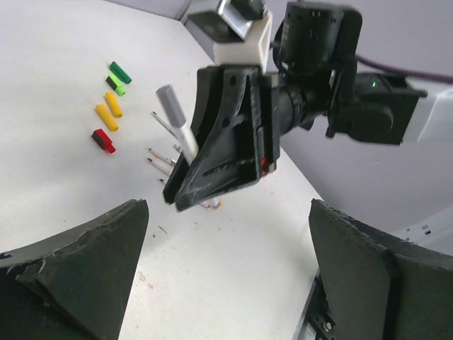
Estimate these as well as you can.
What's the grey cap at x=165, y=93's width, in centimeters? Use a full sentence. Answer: Width-wise, the grey cap at x=165, y=93 comes in at 1.2 cm.
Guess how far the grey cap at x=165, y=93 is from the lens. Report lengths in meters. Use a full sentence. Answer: The distance between the lens and the grey cap at x=165, y=93 is 0.194 m.
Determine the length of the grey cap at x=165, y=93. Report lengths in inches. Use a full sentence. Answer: The longest visible dimension of the grey cap at x=165, y=93 is 1.2 in.
